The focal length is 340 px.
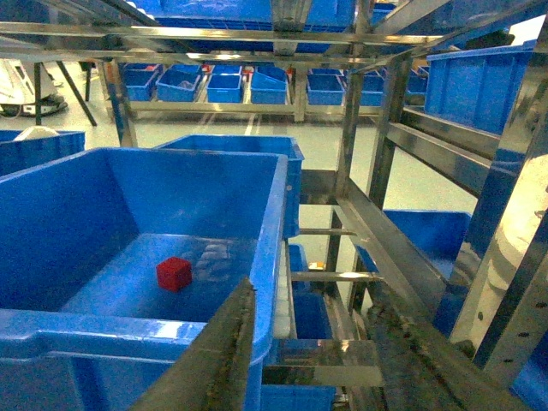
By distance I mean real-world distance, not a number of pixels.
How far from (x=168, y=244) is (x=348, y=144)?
609 mm

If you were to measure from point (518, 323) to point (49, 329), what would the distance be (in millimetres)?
471

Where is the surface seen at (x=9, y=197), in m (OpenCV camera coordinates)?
(-0.339, -0.020, 0.425)

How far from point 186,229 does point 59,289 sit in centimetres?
23.6

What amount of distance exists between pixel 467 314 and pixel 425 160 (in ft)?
1.393

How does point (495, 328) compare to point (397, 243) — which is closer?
point (495, 328)

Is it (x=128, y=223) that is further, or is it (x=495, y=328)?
(x=128, y=223)

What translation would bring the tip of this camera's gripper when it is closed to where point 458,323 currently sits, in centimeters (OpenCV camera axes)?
(18.4, 9.7, 27.2)

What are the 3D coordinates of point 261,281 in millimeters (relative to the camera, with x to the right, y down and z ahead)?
(-13, 45, 227)

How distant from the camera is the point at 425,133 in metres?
0.839

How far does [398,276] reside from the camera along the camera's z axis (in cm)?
60.2

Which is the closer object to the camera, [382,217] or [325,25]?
[325,25]

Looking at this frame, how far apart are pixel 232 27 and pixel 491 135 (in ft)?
1.584

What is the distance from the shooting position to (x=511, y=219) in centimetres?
30.6

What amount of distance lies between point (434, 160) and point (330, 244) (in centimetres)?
57.4

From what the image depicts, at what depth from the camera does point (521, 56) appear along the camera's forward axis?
2.097 feet

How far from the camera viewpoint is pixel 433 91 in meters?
1.002

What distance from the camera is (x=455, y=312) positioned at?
375 mm

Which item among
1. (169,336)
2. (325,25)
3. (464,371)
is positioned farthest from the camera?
(325,25)

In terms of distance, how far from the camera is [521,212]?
301 mm

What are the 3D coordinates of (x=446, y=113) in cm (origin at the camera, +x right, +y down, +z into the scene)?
(44.7, -27.1, 92.4)

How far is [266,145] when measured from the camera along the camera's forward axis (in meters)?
1.051

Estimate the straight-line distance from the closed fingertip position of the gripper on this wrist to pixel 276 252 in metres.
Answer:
0.165

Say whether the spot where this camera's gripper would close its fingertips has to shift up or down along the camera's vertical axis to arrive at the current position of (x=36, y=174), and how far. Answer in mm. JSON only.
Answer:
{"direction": "up", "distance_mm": 77}

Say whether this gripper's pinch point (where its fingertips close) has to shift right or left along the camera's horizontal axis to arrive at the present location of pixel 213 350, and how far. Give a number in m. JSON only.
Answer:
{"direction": "left", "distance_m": 0.023}

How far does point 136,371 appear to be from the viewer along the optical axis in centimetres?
18.8

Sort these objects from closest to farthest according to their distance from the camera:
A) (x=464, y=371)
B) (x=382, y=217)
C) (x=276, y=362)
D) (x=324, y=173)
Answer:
(x=464, y=371) → (x=276, y=362) → (x=382, y=217) → (x=324, y=173)
